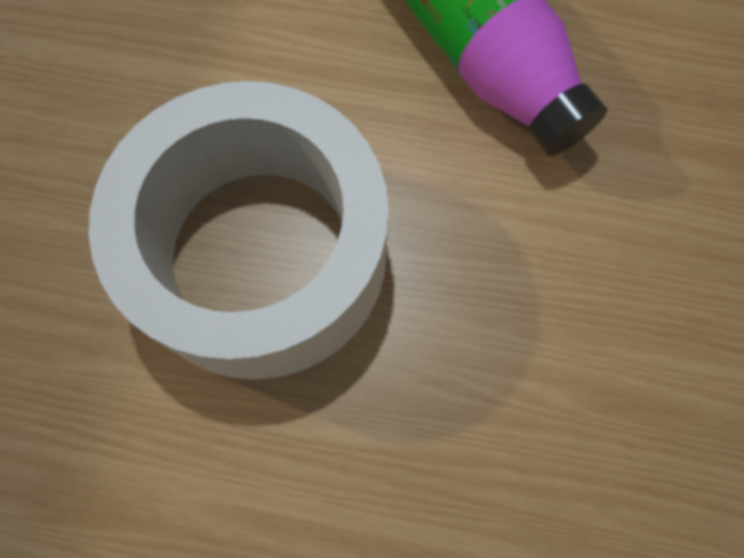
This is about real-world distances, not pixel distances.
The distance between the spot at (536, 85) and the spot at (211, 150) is 13.5 cm.
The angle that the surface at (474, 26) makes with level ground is 45 deg.
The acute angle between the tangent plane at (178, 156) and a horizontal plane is 90 deg.
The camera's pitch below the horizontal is 73 deg.
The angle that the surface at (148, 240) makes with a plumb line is 0 deg.
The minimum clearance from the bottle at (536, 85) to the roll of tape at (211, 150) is 6.2 cm.
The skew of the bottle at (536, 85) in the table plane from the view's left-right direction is 58 deg.
